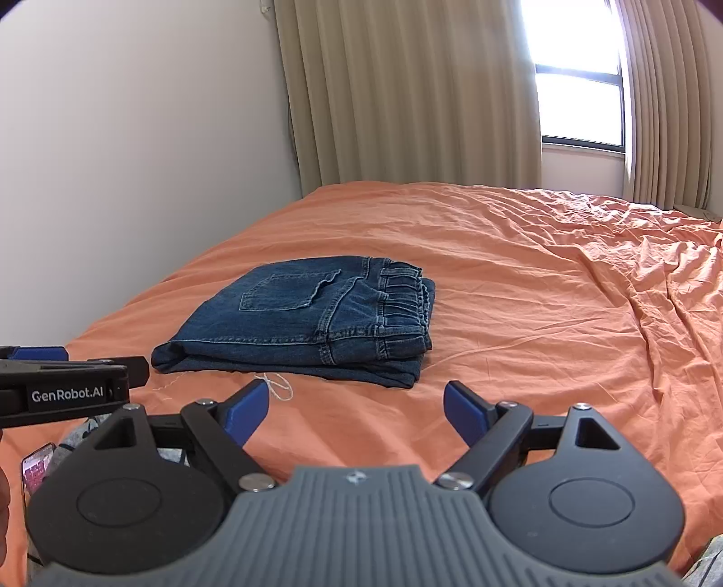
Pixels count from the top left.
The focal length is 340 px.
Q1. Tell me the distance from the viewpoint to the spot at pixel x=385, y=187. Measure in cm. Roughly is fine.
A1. 115 cm

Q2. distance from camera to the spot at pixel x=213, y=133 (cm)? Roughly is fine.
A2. 127 cm

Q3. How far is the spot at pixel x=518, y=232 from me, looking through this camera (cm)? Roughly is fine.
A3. 64 cm

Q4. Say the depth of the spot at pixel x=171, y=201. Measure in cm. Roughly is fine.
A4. 113 cm

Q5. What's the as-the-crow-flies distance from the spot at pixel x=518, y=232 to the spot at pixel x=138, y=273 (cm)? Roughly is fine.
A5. 121 cm

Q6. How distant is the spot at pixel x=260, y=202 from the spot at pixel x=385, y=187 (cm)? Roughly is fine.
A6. 81 cm

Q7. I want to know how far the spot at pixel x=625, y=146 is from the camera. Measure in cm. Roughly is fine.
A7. 130 cm

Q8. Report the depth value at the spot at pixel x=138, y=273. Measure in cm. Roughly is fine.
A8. 103 cm

